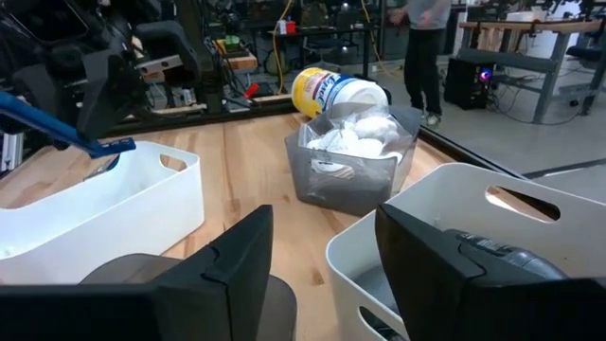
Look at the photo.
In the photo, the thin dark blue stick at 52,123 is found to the left of the gripper.
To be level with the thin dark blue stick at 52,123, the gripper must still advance four inches.
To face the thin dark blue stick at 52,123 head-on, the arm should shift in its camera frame up.
